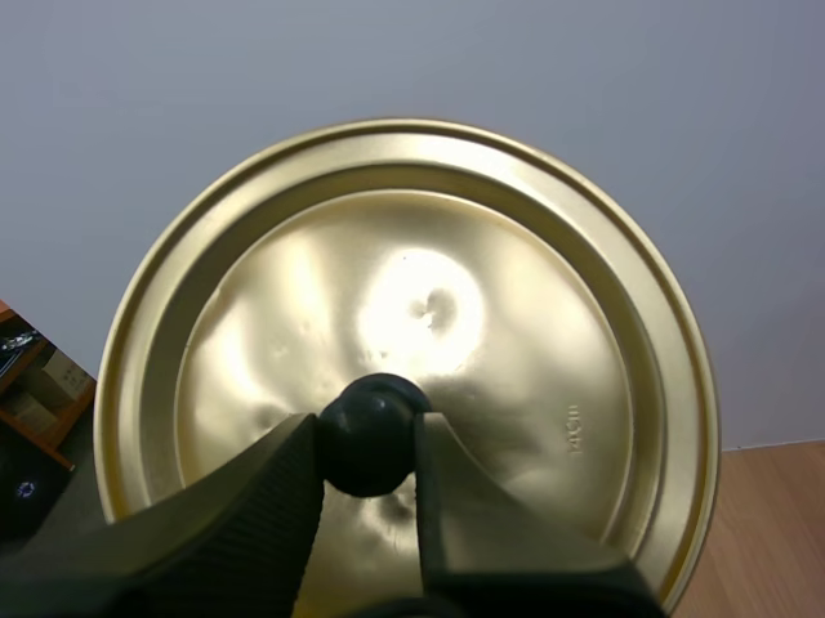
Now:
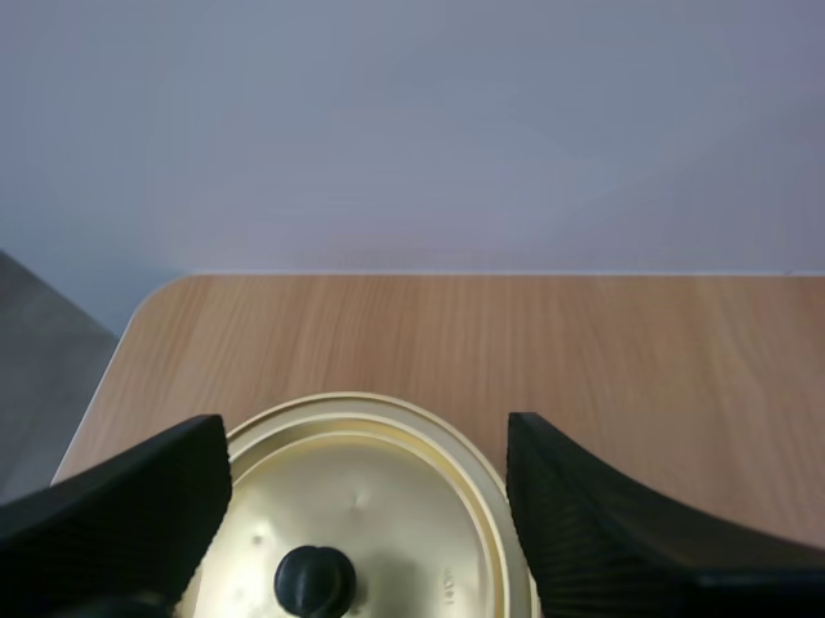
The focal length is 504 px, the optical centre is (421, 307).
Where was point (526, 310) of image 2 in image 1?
hidden
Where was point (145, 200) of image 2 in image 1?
hidden
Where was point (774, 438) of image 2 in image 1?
[749, 573]
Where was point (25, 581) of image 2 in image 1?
on the gripper
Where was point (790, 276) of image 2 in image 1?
[744, 452]
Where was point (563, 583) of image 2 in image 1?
on the gripper
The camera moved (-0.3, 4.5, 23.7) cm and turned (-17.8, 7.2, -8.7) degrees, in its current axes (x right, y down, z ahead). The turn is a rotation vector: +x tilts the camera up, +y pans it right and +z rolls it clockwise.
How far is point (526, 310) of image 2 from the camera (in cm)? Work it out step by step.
Same point in image 1: hidden, so can't triangulate
Estimated depth: about 35.2 cm
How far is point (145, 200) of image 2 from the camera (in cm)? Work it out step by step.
Same point in image 1: hidden, so can't triangulate
Estimated depth: about 33.6 cm
